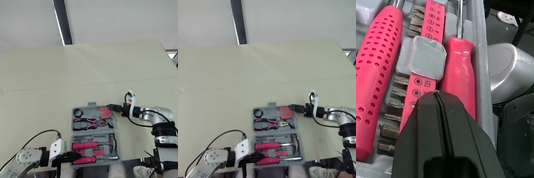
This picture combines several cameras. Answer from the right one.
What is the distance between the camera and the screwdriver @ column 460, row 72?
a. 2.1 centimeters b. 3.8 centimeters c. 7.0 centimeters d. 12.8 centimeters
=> d.
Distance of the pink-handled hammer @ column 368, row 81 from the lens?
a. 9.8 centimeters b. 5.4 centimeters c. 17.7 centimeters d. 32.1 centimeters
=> a.
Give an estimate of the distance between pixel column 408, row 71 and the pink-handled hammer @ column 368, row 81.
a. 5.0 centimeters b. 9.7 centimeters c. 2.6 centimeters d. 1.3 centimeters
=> c.
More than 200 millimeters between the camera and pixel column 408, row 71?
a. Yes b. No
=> b.
